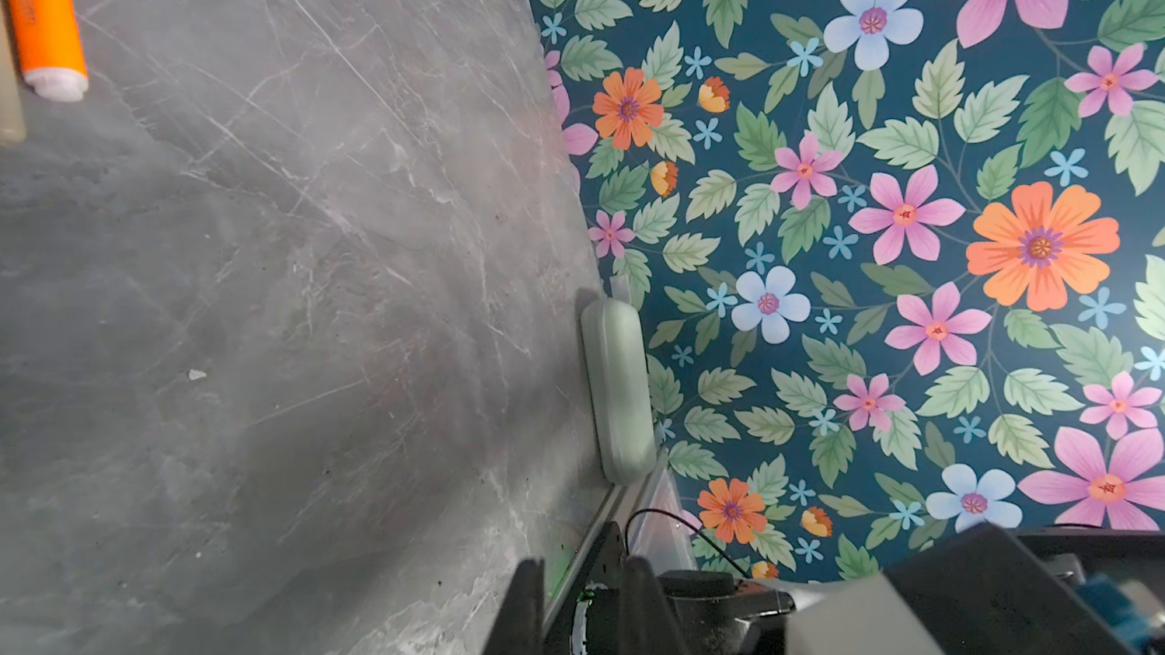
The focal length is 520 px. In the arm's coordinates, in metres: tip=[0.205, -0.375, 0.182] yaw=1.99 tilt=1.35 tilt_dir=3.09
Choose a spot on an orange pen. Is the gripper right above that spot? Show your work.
Orange pen: pixel (45, 26)
Spot straight below the gripper: (64, 629)
Offset right in the picture ≈ -0.086 m
Offset up in the picture ≈ 0.151 m
Picture right, in the arm's axes = (cos(yaw), sin(yaw)) = (cos(1.99), sin(1.99)) = (-0.407, 0.913)
Picture up, in the arm's axes = (-sin(yaw), cos(yaw)) = (-0.913, -0.407)
Move = offset right × picture right + offset up × picture up = -0.086 × (-0.407, 0.913) + 0.151 × (-0.913, -0.407) = (-0.103, -0.140) m
Target = tip + move = (0.205, -0.375) + (-0.103, -0.140) = (0.102, -0.515) m
Length of the move = √((-0.103)² + (-0.140)²) = 0.174 m
Lined up (within 0.02 m)? 0.174 ≥ 0.02, so no
